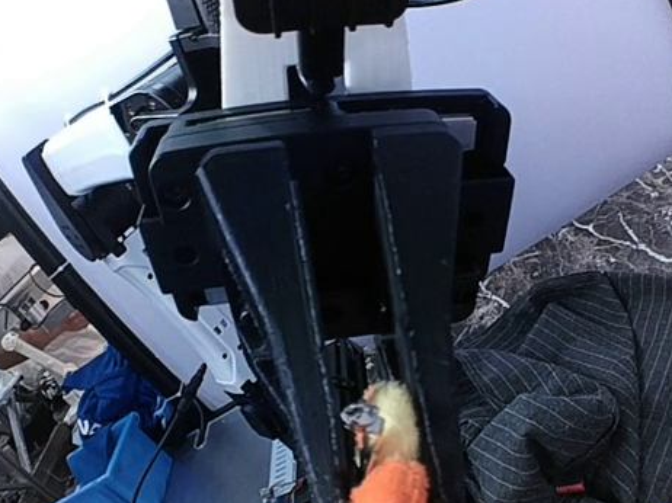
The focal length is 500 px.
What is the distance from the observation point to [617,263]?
0.52 meters

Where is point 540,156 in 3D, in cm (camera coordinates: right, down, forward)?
(28.3, -13.7, 64.8)

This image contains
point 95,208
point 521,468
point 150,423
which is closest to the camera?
point 521,468

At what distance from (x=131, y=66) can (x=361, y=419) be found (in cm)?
65.3

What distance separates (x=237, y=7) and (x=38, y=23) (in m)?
0.68

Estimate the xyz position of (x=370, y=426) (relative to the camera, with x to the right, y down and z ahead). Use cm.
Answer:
(0.6, 2.9, 8.0)

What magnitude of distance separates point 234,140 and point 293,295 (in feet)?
0.14

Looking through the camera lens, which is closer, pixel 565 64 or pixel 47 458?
pixel 565 64

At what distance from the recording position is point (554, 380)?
14.12 inches

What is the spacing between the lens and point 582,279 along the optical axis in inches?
17.74

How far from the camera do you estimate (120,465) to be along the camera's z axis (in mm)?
653

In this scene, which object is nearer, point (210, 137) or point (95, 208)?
point (210, 137)

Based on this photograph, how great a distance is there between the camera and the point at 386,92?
13.2 centimetres

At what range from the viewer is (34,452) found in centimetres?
303.5

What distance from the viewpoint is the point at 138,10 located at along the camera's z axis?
0.57m

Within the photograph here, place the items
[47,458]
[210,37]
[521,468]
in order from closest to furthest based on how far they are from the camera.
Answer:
1. [210,37]
2. [521,468]
3. [47,458]

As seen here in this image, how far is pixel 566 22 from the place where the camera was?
587 mm

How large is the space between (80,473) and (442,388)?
2.978 ft

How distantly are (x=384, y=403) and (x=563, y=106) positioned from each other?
66.4 centimetres

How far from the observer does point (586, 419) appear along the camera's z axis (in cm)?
26.2

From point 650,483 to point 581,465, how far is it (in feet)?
0.19

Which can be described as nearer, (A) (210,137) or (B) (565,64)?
(A) (210,137)

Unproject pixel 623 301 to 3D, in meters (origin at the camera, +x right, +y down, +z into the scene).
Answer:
(0.279, 0.045, 0.427)
